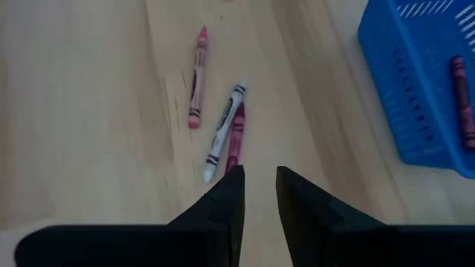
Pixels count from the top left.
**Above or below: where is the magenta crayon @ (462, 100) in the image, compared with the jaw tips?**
above

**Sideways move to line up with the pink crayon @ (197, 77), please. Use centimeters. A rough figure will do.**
left by 5 centimeters

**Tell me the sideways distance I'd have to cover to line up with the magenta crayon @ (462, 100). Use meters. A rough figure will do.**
right by 0.17 meters

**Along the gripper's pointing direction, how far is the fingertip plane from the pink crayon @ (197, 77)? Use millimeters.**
105 millimeters

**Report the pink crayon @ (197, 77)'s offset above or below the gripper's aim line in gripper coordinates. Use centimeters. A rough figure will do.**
up by 3 centimeters

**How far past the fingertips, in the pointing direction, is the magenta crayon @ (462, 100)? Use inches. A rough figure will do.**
4 inches

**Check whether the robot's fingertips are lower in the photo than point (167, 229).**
no

